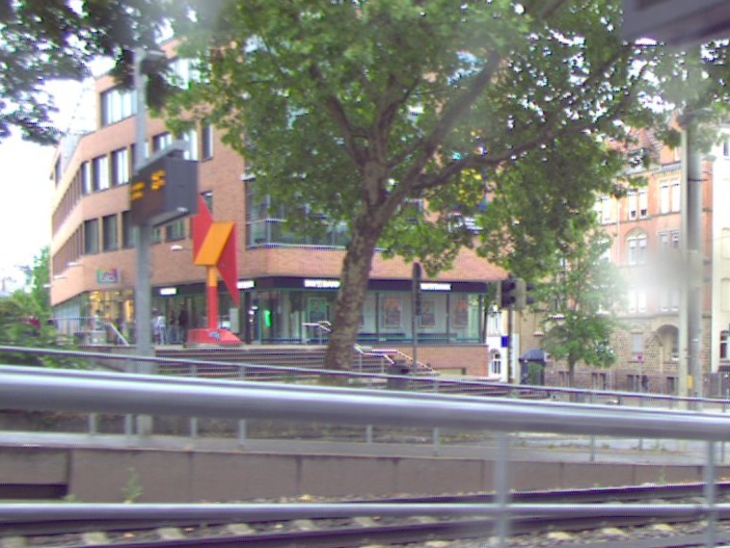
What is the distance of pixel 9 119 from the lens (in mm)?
19550

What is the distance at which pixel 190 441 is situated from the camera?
10788mm

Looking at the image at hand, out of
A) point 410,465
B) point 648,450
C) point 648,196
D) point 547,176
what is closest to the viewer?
point 410,465

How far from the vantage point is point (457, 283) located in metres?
49.4

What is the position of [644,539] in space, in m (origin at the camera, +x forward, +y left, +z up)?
(8.71, -2.48, -2.25)

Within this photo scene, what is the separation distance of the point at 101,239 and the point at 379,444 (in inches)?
1939

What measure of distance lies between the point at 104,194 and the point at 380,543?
5219 centimetres

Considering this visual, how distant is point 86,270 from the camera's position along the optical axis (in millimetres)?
59895

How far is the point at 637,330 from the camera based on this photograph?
73.8 m

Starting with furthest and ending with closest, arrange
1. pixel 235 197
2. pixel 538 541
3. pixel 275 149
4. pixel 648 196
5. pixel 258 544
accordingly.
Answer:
pixel 648 196, pixel 235 197, pixel 275 149, pixel 538 541, pixel 258 544

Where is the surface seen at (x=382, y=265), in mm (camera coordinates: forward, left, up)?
(45768, -872, 304)

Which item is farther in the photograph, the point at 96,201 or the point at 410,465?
the point at 96,201

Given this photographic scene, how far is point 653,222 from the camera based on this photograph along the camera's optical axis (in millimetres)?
71463

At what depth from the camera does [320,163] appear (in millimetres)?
24720

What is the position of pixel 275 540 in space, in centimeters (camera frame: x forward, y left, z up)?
(820, 71, -206)

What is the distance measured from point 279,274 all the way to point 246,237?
7.35 feet

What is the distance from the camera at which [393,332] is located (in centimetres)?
4837

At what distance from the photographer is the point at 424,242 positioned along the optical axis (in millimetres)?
27264

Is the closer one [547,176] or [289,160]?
[289,160]

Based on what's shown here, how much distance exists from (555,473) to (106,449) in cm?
555

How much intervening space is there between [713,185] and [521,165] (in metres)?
47.9

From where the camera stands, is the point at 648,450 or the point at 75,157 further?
the point at 75,157

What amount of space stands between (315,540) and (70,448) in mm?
3280
